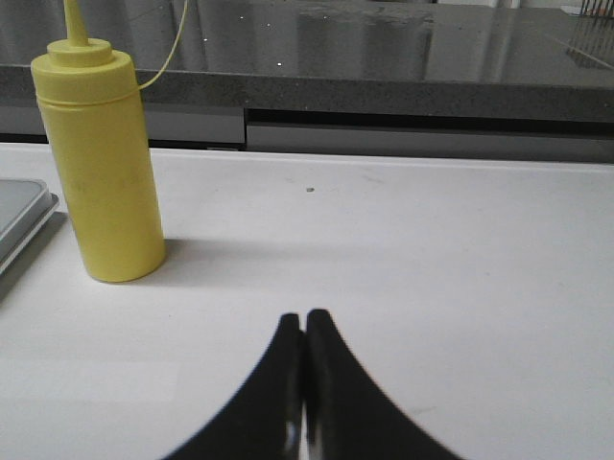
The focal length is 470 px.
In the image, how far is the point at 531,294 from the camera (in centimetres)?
37.0

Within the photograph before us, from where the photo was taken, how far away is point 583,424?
274mm

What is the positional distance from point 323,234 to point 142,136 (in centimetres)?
18.3

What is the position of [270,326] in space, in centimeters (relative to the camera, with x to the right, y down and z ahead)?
(-2.4, 7.6, 33.3)

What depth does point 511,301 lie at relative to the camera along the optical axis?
1.191 ft

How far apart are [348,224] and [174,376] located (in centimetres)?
21.8

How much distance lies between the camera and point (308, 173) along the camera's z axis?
54.0 centimetres

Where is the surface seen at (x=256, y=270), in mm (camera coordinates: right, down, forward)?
(-39, 42, 387)

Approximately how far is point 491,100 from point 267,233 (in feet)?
0.98

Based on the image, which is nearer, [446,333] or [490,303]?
[446,333]

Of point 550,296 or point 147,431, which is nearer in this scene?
point 147,431

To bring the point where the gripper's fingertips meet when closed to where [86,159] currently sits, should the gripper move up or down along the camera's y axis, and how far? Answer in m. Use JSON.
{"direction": "up", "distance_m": 0.070}

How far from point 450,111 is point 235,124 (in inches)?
9.96

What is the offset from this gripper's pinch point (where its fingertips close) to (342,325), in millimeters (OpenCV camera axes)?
(25, 44, 220)

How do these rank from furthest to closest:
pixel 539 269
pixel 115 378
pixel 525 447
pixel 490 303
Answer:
pixel 539 269
pixel 490 303
pixel 115 378
pixel 525 447

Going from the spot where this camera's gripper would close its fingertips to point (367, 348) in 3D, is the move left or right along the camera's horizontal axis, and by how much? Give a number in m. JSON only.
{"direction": "right", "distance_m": 0.040}

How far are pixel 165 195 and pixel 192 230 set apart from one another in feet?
0.25

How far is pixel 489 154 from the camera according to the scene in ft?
1.92

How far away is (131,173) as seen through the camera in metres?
0.33

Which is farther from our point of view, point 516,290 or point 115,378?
point 516,290

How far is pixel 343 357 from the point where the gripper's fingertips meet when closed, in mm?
27

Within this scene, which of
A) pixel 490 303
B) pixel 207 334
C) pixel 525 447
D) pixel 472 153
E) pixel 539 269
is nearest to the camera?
pixel 525 447

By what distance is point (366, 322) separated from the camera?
340 mm

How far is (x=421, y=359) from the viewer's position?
31.1 cm

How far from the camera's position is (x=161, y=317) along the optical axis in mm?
338

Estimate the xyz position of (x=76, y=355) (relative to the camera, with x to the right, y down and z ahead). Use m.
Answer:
(-0.147, 0.088, 0.307)

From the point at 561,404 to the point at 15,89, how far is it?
611 millimetres
